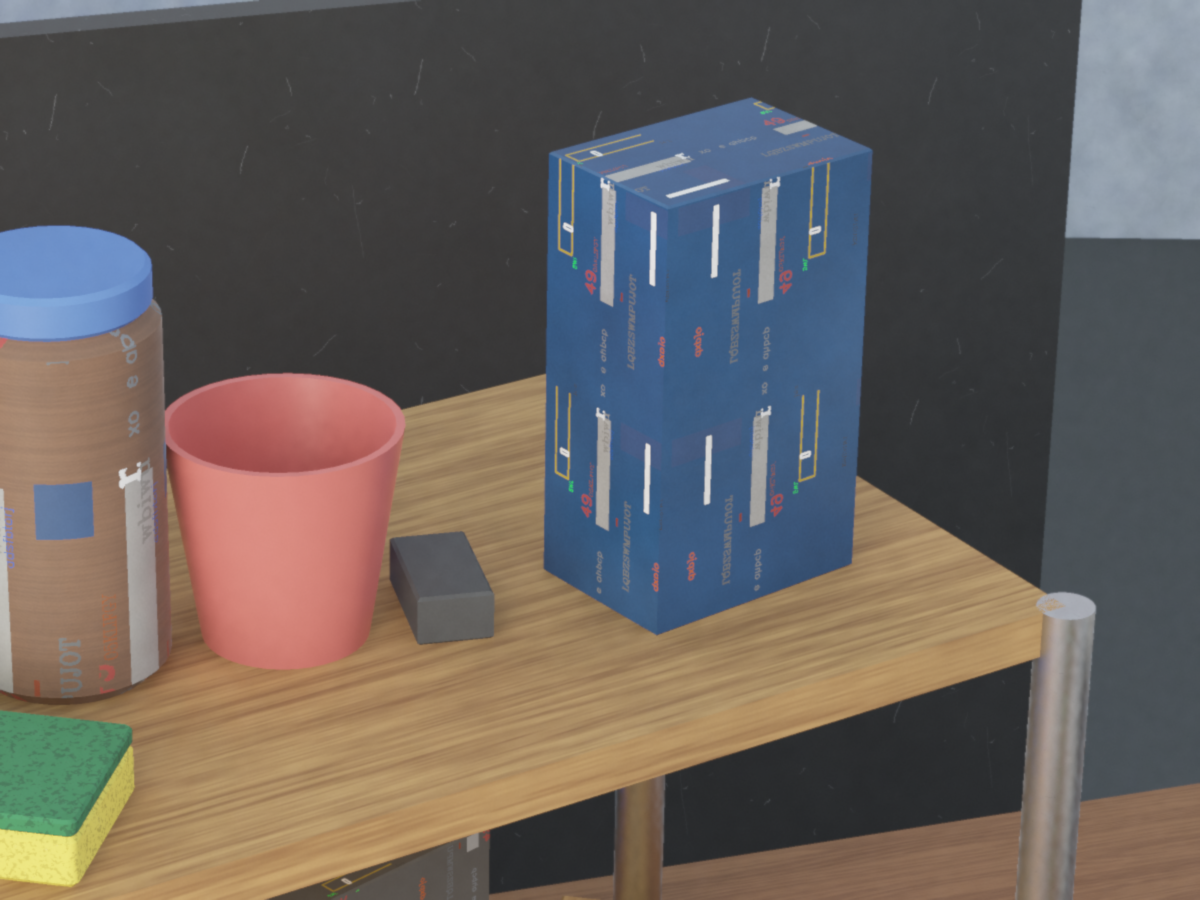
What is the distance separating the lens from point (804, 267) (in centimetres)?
138.9

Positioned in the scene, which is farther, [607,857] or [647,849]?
[607,857]

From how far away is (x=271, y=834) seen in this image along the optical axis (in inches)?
50.43

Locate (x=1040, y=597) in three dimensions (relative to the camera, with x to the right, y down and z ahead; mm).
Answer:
(156, 52, 1438)

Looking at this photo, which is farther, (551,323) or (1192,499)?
(1192,499)

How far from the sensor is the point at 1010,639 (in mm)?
1423

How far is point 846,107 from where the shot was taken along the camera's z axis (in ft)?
6.570

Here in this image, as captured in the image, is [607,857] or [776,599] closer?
[776,599]

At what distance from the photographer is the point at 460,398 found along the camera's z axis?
1.583 meters

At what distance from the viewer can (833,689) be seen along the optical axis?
1384 millimetres

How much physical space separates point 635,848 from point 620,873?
0.052 feet

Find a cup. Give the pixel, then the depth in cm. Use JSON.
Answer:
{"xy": [284, 531], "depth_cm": 134.8}

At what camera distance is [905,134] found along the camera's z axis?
2.019 meters

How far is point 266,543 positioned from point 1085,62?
124.89 inches

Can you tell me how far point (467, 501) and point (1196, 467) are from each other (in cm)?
255.7

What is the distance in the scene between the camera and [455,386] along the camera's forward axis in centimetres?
199.8

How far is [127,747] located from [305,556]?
0.102 metres

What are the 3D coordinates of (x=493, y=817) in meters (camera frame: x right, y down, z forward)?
(-0.035, 0.119, 1.320)
